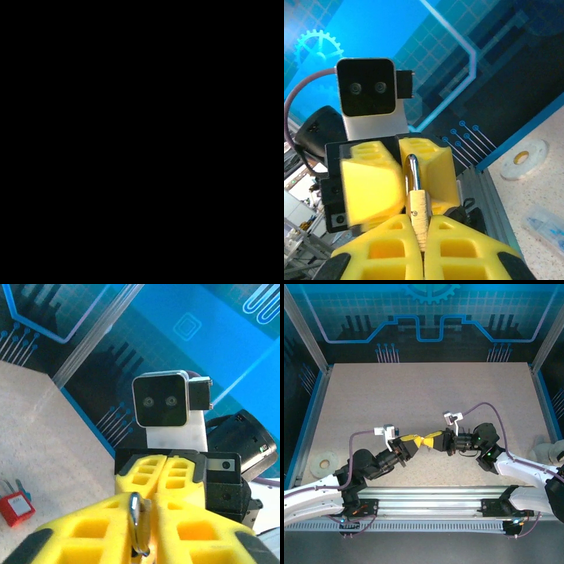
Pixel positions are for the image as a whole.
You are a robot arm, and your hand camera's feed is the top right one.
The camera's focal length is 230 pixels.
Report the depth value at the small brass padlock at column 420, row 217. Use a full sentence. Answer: The distance between the lens and the small brass padlock at column 420, row 217 is 8.4 centimetres.
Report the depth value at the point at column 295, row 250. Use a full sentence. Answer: The distance between the lens and the point at column 295, row 250 is 272.8 centimetres.
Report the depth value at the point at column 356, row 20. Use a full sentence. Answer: The distance between the lens and the point at column 356, row 20 is 61.2 centimetres.
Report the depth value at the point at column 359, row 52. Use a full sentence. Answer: The distance between the lens and the point at column 359, row 52 is 64.2 centimetres.
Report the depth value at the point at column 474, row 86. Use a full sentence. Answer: The distance between the lens and the point at column 474, row 86 is 65.6 centimetres.
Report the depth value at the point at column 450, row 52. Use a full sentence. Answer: The distance between the lens and the point at column 450, row 52 is 62.7 centimetres.
